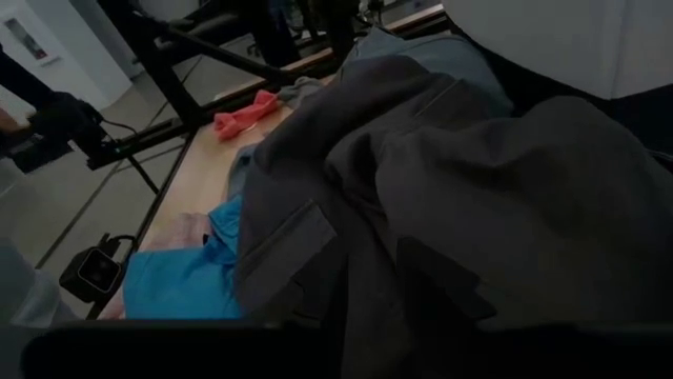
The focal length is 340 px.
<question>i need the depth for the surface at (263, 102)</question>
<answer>65.6 cm</answer>
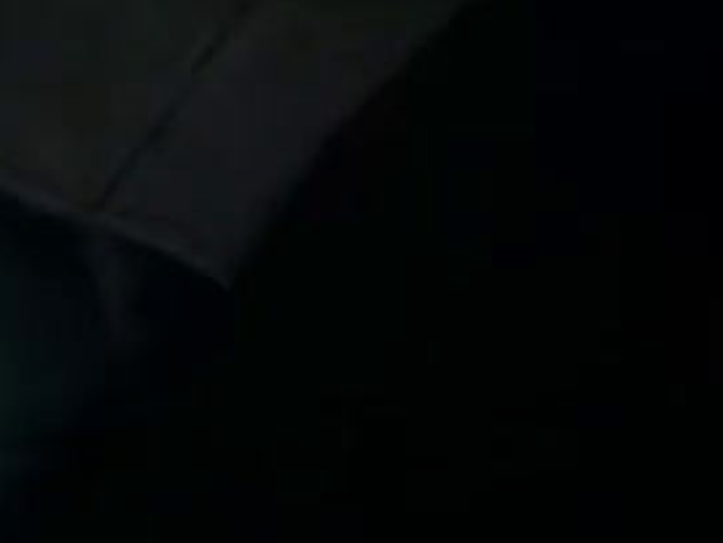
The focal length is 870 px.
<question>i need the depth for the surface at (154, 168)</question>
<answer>11.6 cm</answer>
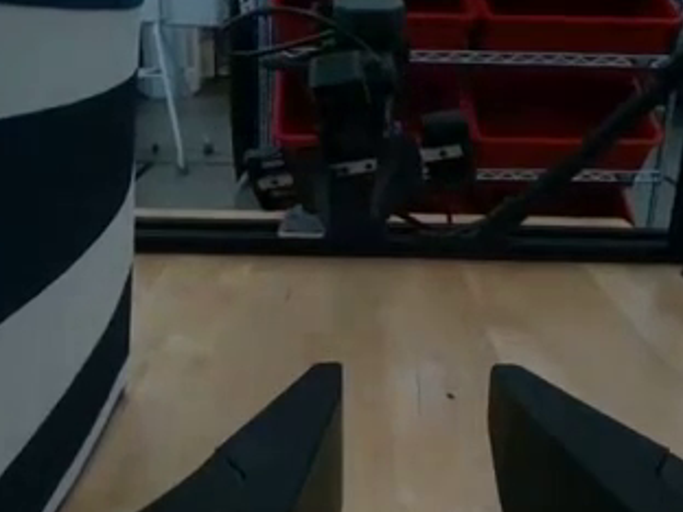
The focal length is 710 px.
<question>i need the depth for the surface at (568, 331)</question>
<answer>57.6 cm</answer>
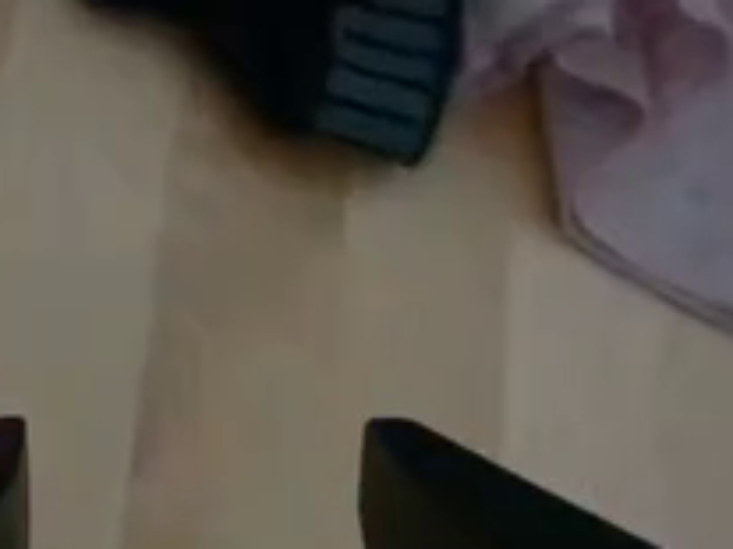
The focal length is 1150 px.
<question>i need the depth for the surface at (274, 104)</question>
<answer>26.5 cm</answer>
